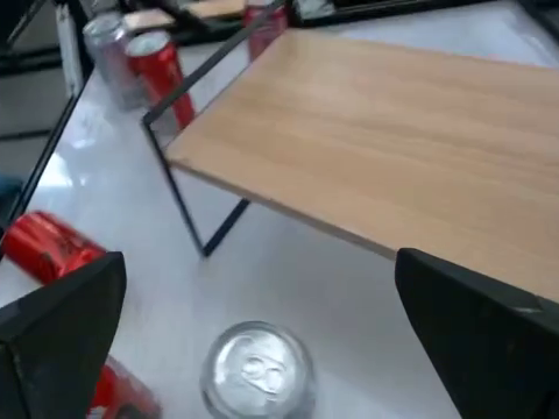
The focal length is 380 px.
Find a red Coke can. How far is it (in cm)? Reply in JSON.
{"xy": [47, 248], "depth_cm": 35.8}
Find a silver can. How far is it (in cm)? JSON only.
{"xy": [256, 373], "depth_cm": 20.1}
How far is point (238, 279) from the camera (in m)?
0.377
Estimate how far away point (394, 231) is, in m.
0.211
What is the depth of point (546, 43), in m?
0.515
